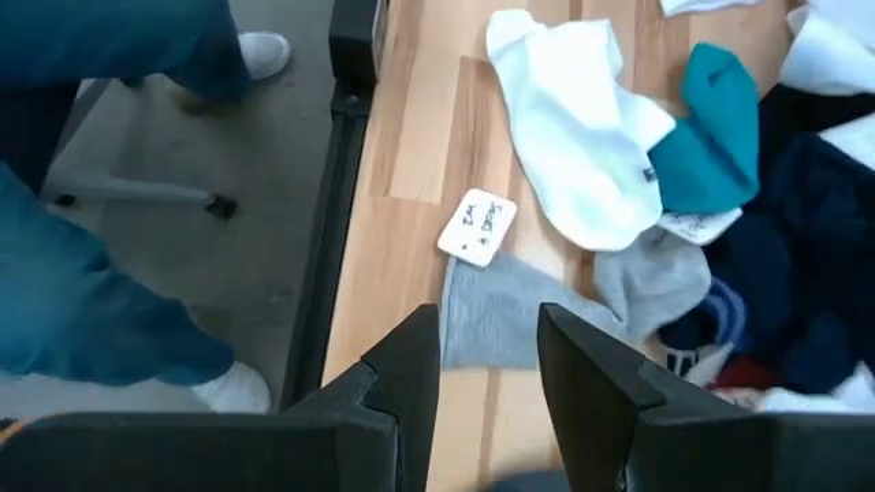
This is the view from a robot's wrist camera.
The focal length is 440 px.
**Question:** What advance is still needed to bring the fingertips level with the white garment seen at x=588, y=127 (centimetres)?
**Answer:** 17.4 cm.

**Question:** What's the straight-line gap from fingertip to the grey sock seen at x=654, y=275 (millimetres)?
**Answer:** 197 mm.

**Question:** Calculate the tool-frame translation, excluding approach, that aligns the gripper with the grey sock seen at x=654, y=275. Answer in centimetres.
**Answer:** 11.7 cm right, 5.4 cm down.

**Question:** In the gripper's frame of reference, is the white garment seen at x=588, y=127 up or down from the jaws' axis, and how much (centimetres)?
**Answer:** 3.0 cm up.

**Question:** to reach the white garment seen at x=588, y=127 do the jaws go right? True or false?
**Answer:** True.

